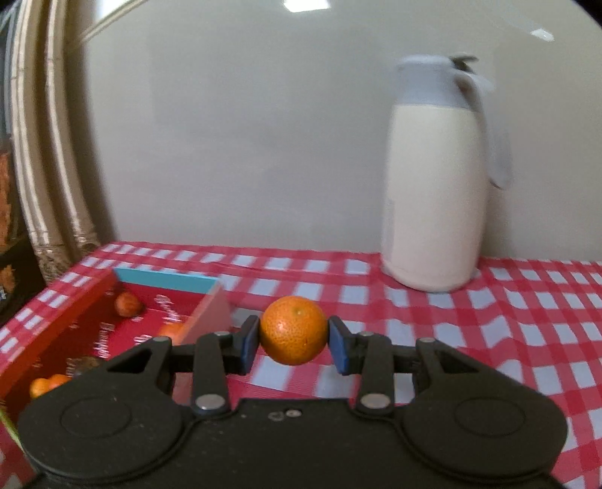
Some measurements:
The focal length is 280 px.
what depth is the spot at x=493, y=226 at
about 36.2cm
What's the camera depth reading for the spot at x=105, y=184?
about 55.4cm
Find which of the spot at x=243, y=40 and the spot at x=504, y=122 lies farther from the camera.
the spot at x=243, y=40
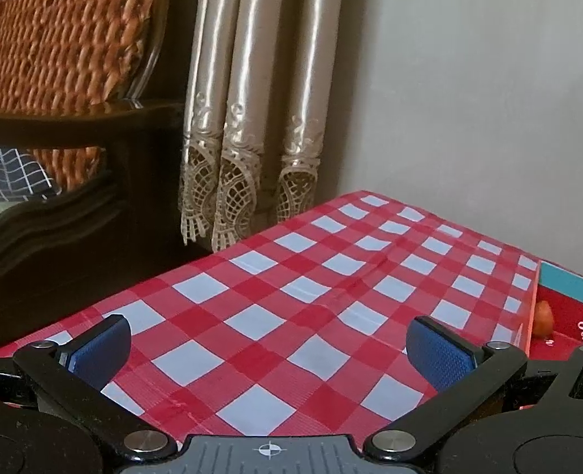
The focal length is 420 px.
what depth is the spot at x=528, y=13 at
about 44.1cm
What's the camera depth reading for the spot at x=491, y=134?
about 52.4cm
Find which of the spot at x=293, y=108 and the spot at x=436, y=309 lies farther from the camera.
the spot at x=293, y=108
